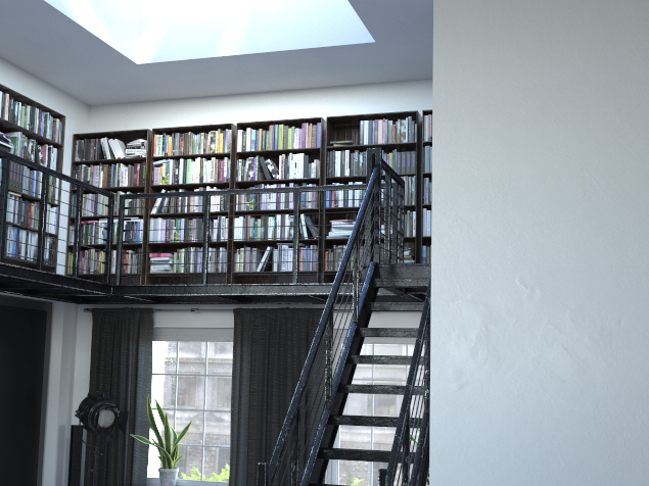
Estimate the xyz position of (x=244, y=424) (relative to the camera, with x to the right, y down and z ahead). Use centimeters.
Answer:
(-74, 170, 841)

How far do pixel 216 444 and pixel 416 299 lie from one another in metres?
2.51

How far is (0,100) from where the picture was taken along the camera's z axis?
771cm

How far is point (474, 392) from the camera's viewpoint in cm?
341

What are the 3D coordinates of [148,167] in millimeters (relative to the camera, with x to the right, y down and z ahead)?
(-1739, -742, 8943)

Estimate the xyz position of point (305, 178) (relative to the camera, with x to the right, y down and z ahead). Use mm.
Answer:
(-181, -600, 8399)

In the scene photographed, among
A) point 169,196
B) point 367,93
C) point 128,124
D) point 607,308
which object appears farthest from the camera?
point 128,124

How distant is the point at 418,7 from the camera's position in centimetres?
687

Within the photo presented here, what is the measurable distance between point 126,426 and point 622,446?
5704 millimetres

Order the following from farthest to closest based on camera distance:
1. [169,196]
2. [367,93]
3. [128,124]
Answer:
1. [128,124]
2. [367,93]
3. [169,196]

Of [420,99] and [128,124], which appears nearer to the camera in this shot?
[420,99]

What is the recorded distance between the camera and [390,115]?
328 inches

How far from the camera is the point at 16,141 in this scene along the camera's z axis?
7.88m

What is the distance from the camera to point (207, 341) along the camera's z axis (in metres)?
8.89

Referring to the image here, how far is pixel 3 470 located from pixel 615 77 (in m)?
6.79

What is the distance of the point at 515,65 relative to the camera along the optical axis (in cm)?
355

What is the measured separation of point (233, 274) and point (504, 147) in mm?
5266

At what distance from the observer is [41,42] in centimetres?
772

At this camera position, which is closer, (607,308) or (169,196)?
(607,308)

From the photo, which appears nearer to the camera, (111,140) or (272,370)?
(272,370)

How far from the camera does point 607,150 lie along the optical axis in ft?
11.2

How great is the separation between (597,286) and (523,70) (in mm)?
880

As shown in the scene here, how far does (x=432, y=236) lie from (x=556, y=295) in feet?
1.70
